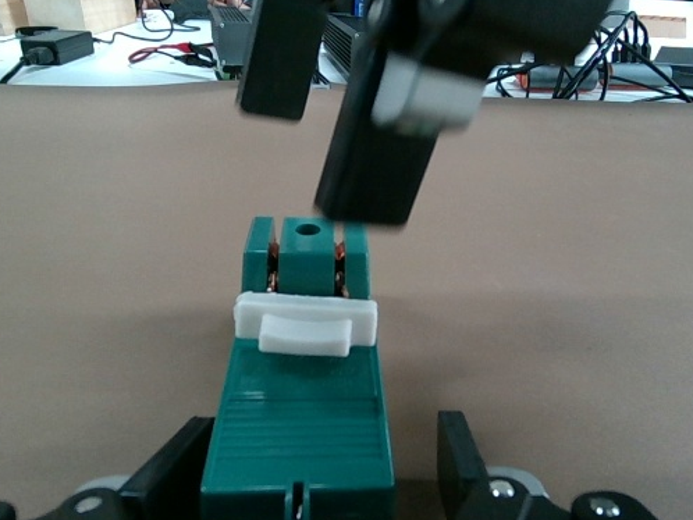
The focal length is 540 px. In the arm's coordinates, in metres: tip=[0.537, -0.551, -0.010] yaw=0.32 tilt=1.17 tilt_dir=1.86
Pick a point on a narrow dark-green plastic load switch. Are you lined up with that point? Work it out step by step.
Narrow dark-green plastic load switch: at (298, 416)
Where the gripper would land if lowered vertically: (328, 436)
Offset right in the picture ≈ -0.007 m
Offset up in the picture ≈ -0.022 m (measured in the arm's xy plane; from this camera angle, the point appears above the landing spot)
Picture right, in the arm's axes = (cos(yaw), sin(yaw)) = (cos(0.32), sin(0.32)) = (0.949, 0.315)
Picture up, in the arm's axes = (-sin(yaw), cos(yaw)) = (-0.315, 0.949)
Move = offset right · picture right + offset up · picture up = -0.007 · (0.949, 0.315) + (-0.022) · (-0.315, 0.949) = (0.000, -0.023) m
New position = tip + move = (0.537, -0.551) + (0.000, -0.023) = (0.537, -0.574) m
Length of the move = √(0.000² + (-0.023)²) = 0.023 m
Lined up (within 0.02 m)? 0.023 ≥ 0.02, so no
